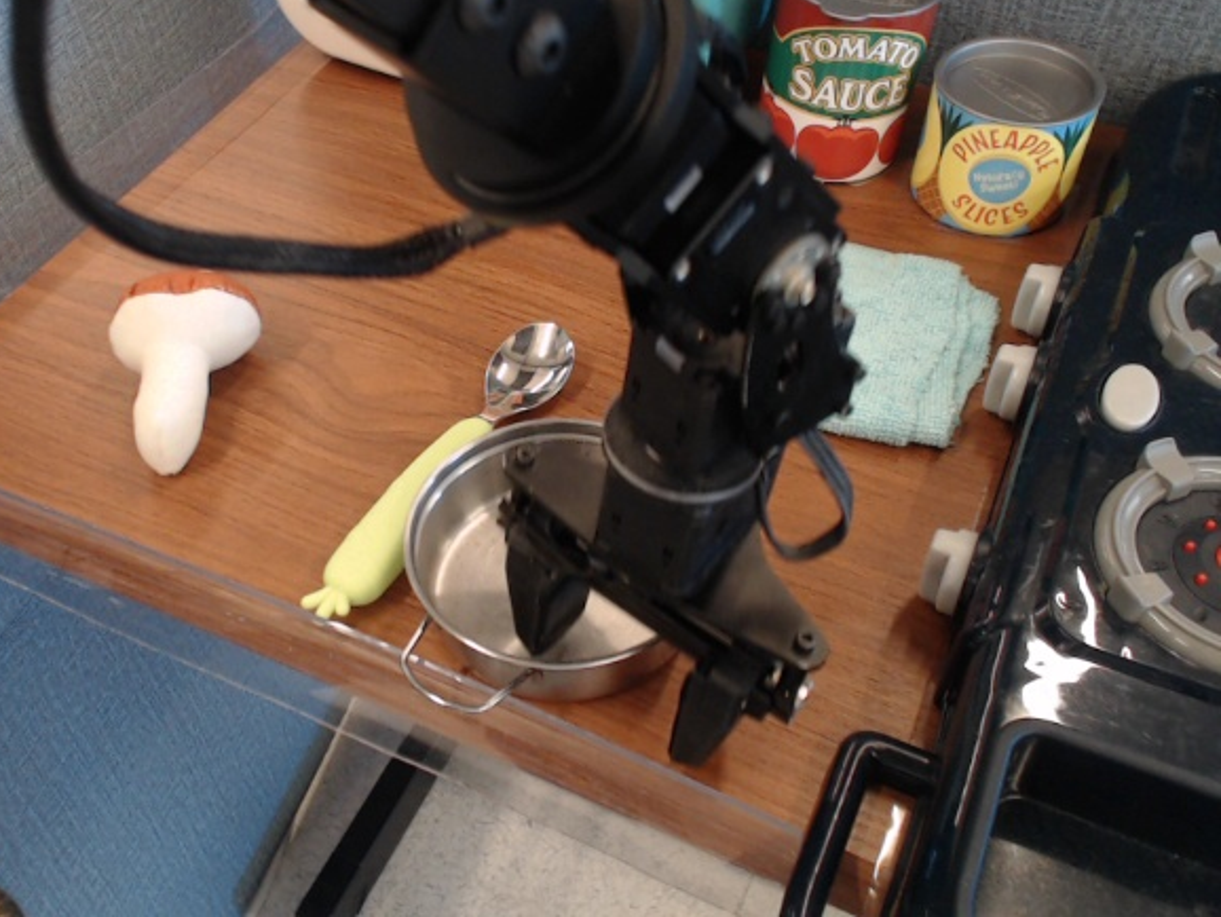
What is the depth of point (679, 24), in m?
0.186
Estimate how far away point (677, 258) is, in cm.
22.9
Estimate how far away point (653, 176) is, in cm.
21.8
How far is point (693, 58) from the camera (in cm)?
19.0
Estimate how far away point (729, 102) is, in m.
0.219
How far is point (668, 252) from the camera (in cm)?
23.0
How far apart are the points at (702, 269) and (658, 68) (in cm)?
5.2
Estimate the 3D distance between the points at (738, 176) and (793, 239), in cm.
2.6
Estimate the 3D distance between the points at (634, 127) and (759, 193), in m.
0.051
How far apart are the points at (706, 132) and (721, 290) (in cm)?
3.5
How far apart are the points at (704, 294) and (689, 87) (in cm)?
4.6
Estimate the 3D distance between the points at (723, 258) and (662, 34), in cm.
5.8
